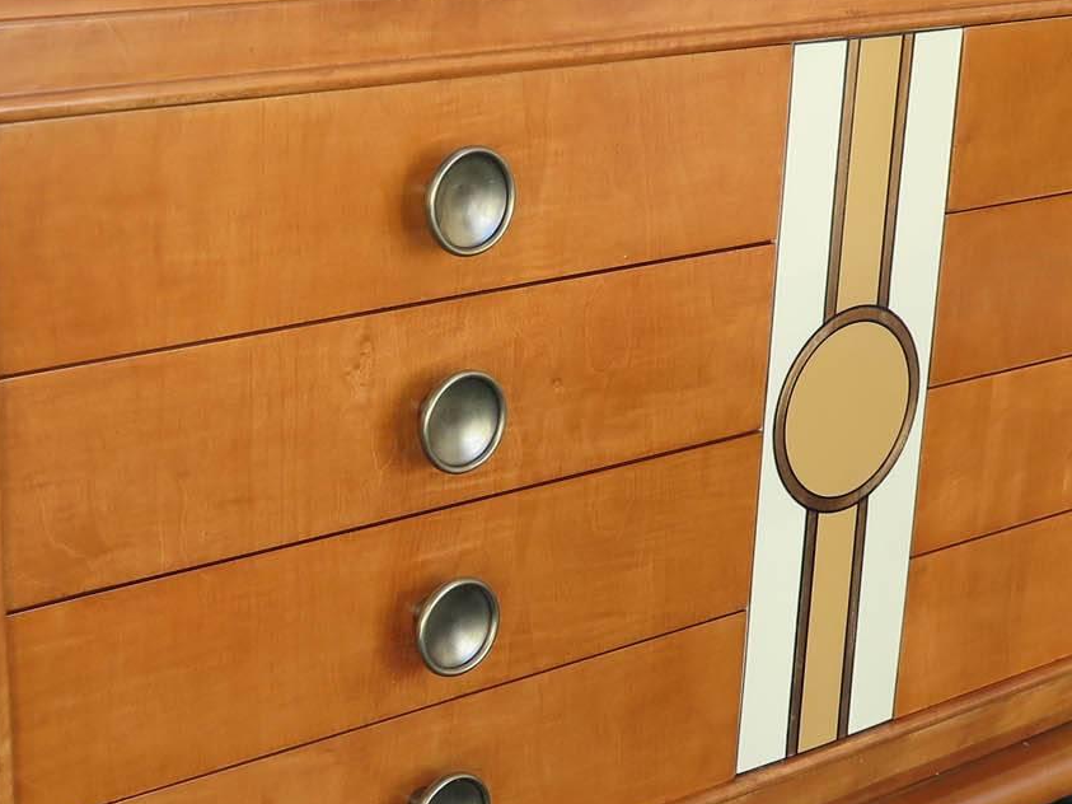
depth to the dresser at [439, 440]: 238.0 cm
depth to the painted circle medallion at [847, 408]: 267.8 cm
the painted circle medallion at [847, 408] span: 17.6 cm
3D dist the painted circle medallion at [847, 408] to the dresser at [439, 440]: 44.6 cm
